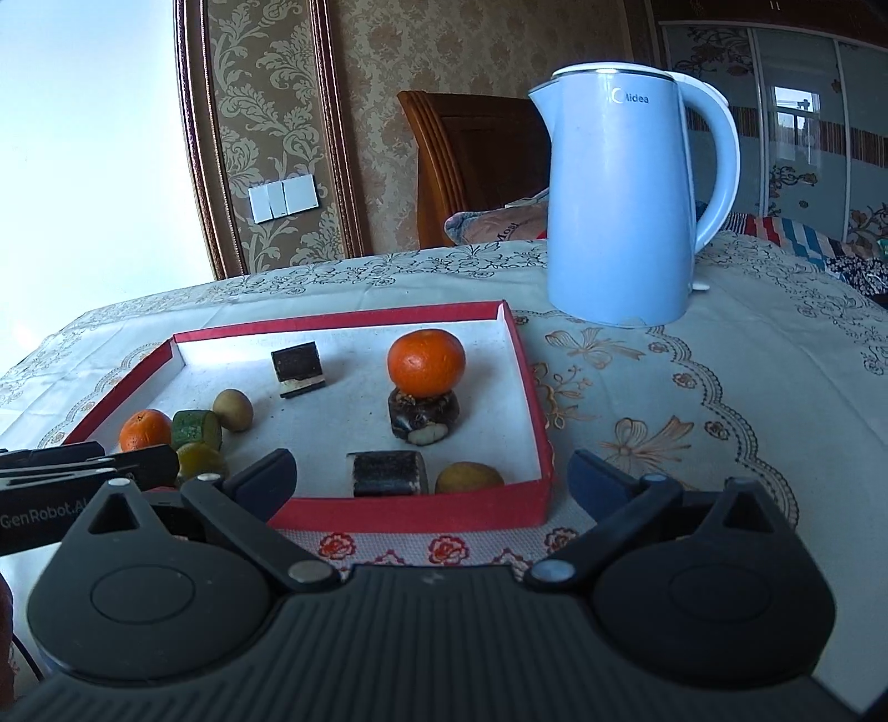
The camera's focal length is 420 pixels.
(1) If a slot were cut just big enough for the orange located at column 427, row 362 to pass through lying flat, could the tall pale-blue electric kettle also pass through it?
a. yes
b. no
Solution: b. no
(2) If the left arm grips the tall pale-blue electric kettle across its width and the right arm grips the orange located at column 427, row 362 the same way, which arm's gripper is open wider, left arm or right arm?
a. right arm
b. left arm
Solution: b. left arm
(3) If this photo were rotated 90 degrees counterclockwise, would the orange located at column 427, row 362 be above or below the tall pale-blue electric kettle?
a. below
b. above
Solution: a. below
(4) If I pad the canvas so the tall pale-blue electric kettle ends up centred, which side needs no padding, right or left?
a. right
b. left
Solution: b. left
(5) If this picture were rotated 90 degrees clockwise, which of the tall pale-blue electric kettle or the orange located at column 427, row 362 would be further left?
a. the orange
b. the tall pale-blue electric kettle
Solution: a. the orange
